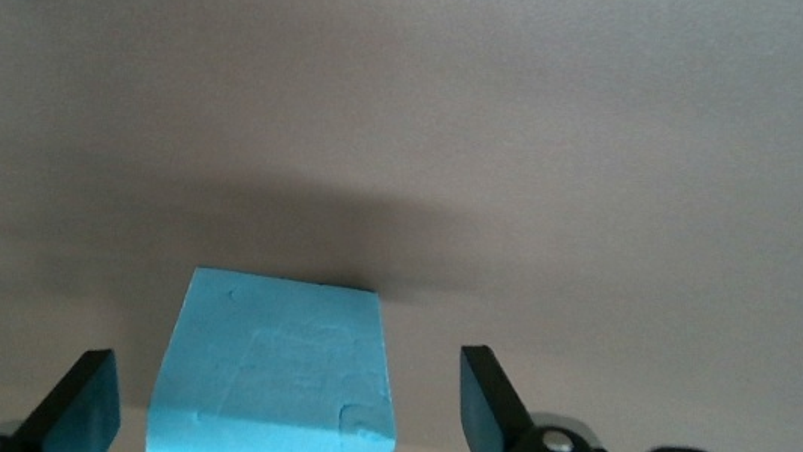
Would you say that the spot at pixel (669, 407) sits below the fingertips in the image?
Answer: Yes
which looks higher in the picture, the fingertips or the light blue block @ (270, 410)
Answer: The fingertips
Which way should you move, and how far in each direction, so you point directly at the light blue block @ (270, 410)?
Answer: Left: 0.4 cm, down: 0.5 cm
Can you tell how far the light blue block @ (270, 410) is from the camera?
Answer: 14.4 cm
